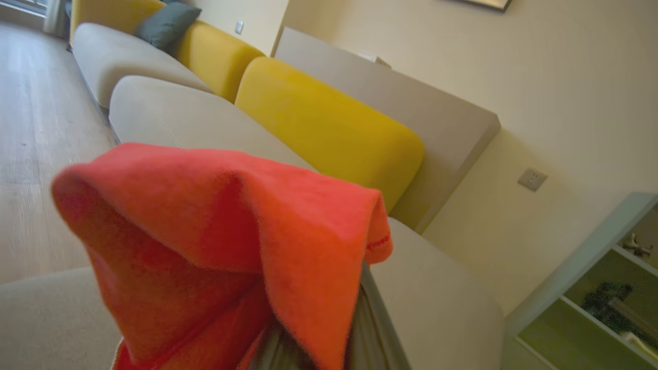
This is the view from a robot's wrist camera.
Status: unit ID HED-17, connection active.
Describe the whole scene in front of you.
The view is tilted and shows an indoor room with a long sofa that has grey seats and yellow backrests, along with a dark cushion at the far end. A red cloth hangs over your gripper in the foreground. There is a pale wall with a socket or switch plate behind, a light wood-look floor to the left, and a green shelf unit holding some small objects at the lower right.
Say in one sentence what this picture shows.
A bunched-up red cloth is held up by dark gripper fingers in front of a grey and yellow sofa.
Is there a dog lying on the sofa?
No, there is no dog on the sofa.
Give me the range from the camera to the spot at 391,55. I need it in cm. Format: JSON
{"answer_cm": 157.5}
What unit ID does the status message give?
HED-17
